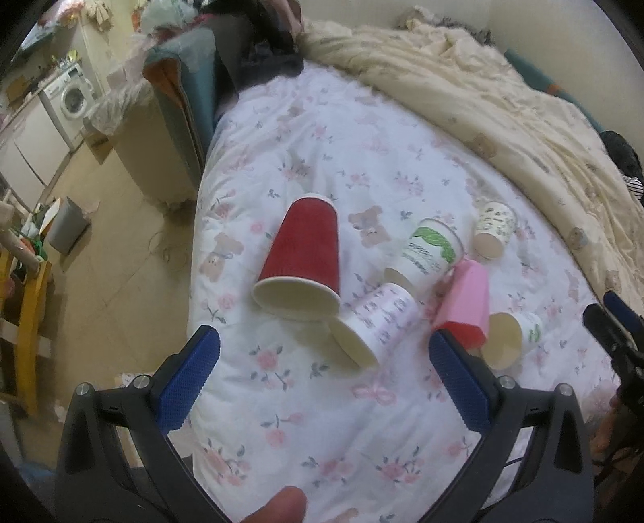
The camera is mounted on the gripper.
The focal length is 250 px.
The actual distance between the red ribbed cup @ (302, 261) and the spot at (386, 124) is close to 40.0 cm.
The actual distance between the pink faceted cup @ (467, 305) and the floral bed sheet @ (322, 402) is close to 18.0 cm.
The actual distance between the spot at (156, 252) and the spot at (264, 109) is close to 71.5 cm.
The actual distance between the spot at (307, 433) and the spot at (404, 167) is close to 41.3 cm.
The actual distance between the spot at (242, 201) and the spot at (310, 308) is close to 17.6 cm.
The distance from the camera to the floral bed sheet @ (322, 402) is 21.8 cm.
